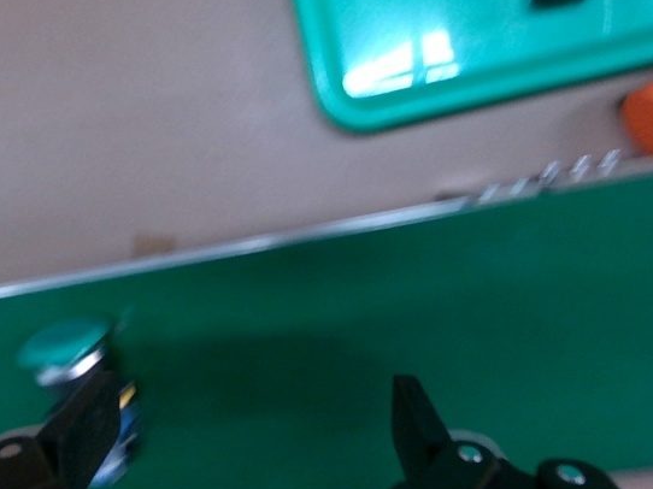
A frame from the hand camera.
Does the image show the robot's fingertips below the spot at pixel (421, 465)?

No

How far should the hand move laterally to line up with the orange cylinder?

Right: 21.1 cm

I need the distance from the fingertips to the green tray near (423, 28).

23.1 cm

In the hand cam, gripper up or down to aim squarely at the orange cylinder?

Up

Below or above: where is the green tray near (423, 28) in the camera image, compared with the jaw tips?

Above

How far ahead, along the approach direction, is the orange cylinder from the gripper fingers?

10.5 cm

